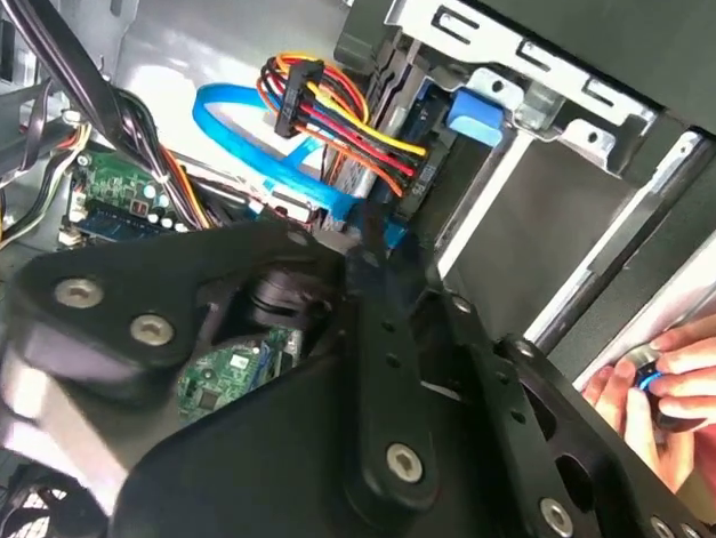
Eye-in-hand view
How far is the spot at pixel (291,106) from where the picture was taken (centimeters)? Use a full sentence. Looking through the camera, the spot at pixel (291,106) is about 14.3 cm away.
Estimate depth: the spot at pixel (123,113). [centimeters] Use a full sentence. The spot at pixel (123,113) is at a depth of 20.5 cm.
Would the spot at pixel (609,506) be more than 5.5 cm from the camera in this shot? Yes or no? Yes.
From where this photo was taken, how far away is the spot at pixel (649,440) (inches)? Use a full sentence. Along the camera's viewing axis, the spot at pixel (649,440) is 14.4 in out.
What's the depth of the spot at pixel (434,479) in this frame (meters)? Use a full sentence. Measured from the camera, the spot at pixel (434,479) is 0.062 m away.
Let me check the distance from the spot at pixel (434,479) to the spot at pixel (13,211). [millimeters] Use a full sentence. The distance of the spot at pixel (434,479) from the spot at pixel (13,211) is about 346 mm.
